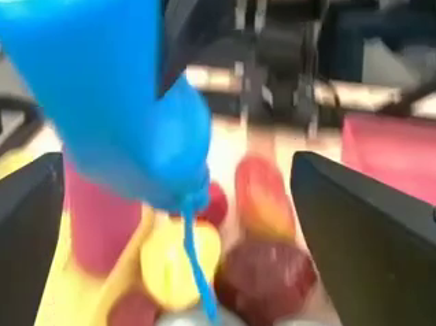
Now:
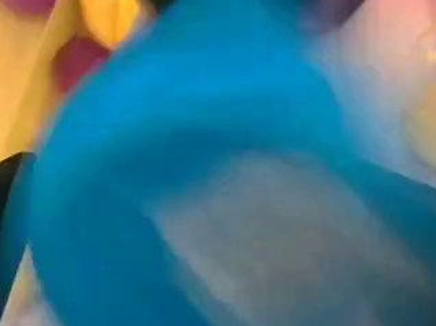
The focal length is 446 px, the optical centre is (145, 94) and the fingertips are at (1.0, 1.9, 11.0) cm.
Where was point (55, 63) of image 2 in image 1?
[110, 314]
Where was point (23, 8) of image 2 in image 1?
[91, 267]
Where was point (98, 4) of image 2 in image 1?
[153, 266]
